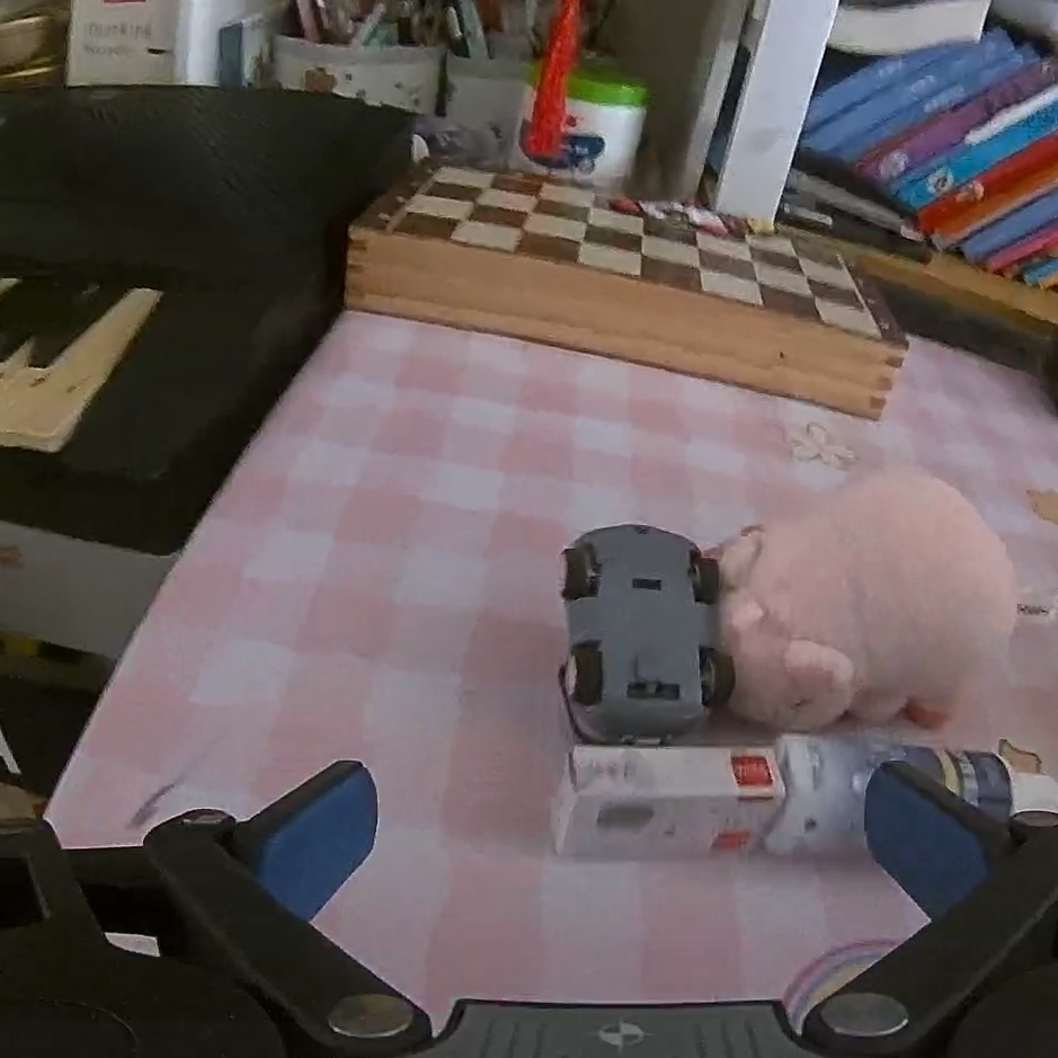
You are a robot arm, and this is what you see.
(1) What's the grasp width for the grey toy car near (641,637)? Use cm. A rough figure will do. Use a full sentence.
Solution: The estimated width of the grey toy car near (641,637) is 4 centimeters.
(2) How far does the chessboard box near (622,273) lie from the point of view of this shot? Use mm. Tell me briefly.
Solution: The depth of the chessboard box near (622,273) is 388 millimeters.
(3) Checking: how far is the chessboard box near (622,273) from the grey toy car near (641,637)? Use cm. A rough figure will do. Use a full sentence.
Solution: The vector from the chessboard box near (622,273) to the grey toy car near (641,637) has a length of 23 centimeters.
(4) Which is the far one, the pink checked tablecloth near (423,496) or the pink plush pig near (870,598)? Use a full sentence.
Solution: Between the pink plush pig near (870,598) and the pink checked tablecloth near (423,496), the one that lies farther from the camera is the pink checked tablecloth.
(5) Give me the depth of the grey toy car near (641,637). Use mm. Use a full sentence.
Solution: The z-distance from the camera to the grey toy car near (641,637) is 222 millimeters.
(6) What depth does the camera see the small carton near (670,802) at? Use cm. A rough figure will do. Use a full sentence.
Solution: The range from the camera to the small carton near (670,802) is 20 centimeters.
